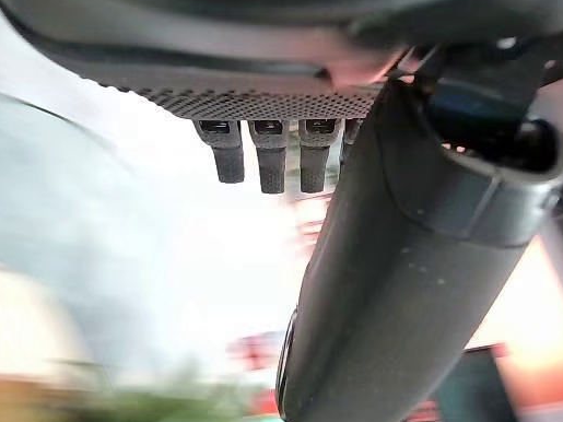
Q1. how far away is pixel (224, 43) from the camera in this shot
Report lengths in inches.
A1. Pixel (224, 43) sits about 2.0 in away.

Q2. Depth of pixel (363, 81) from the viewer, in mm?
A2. 61 mm.

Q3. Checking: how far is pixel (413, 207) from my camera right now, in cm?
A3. Approximately 5.0 cm.

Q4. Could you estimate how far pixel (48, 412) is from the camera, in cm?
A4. About 15.0 cm from the camera.

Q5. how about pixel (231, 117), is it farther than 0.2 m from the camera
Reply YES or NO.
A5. NO

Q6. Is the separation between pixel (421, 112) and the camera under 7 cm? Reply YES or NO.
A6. YES

